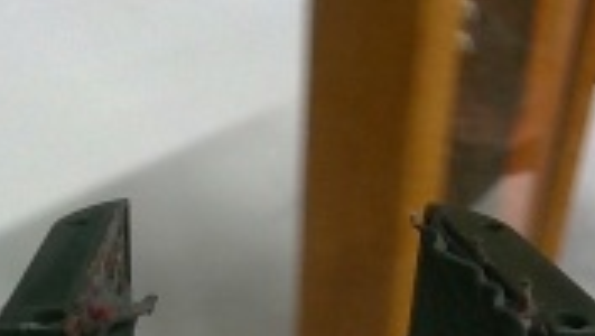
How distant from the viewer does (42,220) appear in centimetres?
23.4

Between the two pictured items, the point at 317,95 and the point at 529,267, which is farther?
the point at 317,95

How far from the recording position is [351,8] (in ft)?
0.37

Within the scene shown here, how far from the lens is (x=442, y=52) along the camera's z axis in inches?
4.50

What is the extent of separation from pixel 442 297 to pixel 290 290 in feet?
0.56

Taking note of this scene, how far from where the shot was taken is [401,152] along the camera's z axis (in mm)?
115

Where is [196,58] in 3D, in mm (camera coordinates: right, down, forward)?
(-49, -51, 350)

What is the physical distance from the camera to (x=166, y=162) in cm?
28.3

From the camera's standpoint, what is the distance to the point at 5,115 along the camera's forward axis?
264 millimetres

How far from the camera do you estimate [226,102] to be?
333mm

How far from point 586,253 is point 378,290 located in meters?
0.28

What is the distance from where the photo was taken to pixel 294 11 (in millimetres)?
433

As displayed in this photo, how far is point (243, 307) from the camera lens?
0.800 ft

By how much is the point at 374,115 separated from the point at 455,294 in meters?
0.04

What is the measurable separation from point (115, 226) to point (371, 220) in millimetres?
38

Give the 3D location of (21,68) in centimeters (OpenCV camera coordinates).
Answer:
(-11.1, -4.0, 28.8)

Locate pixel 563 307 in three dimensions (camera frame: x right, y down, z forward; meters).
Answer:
(0.027, 0.014, 0.076)

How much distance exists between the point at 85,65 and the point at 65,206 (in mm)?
87

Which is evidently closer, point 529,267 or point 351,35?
point 529,267

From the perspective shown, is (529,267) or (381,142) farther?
(381,142)
